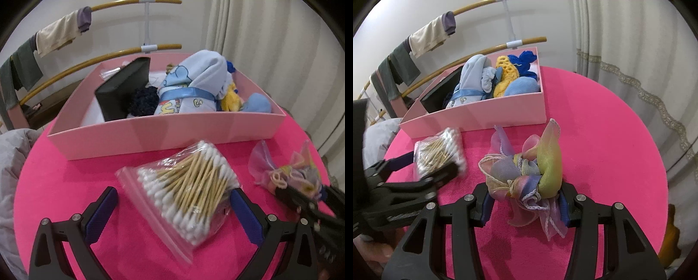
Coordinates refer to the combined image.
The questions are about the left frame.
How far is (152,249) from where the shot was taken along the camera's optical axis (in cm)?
7.9

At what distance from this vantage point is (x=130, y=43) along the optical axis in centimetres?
92.4

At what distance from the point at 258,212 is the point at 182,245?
0.056 meters

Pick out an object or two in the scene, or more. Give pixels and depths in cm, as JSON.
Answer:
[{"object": "cotton swab bag", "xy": [185, 190], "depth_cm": 8.7}]

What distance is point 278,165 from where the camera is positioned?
0.121 m

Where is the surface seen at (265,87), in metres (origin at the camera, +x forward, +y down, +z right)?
(0.789, -0.501, 0.753)

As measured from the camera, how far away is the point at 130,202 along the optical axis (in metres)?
0.101

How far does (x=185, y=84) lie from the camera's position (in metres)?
0.132

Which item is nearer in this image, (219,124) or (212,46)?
(219,124)

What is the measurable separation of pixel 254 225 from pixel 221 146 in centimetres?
9.1

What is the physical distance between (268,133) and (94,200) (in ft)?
0.673

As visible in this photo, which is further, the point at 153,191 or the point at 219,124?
the point at 219,124

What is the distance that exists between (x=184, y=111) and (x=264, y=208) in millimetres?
120

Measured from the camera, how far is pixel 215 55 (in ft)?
0.349

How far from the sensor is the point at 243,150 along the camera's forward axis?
132mm

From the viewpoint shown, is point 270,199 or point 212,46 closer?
point 270,199

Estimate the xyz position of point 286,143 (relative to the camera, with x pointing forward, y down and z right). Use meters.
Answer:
(0.141, -0.010, 0.165)

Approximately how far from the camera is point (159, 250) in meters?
0.078
